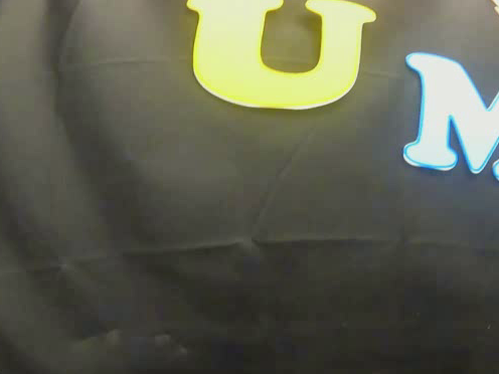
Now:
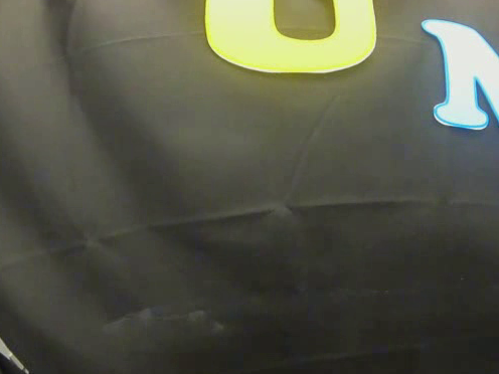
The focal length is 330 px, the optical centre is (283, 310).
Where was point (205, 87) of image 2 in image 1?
[186, 119]
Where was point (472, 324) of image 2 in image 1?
[427, 354]
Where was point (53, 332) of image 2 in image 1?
[26, 347]
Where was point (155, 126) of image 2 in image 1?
[135, 154]
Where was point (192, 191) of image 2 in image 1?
[164, 221]
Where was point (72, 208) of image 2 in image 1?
[51, 230]
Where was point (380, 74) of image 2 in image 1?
[357, 110]
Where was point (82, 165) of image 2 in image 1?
[63, 188]
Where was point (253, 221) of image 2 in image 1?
[220, 252]
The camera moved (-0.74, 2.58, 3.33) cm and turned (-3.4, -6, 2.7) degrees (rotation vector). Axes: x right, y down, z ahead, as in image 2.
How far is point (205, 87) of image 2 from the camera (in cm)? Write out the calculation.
Match in image 1: (186, 119)
Lens distortion: too large to triangulate
Depth: about 38.4 cm
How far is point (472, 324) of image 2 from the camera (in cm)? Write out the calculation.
Match in image 1: (427, 354)
Lens distortion: too large to triangulate
Depth: about 72.1 cm
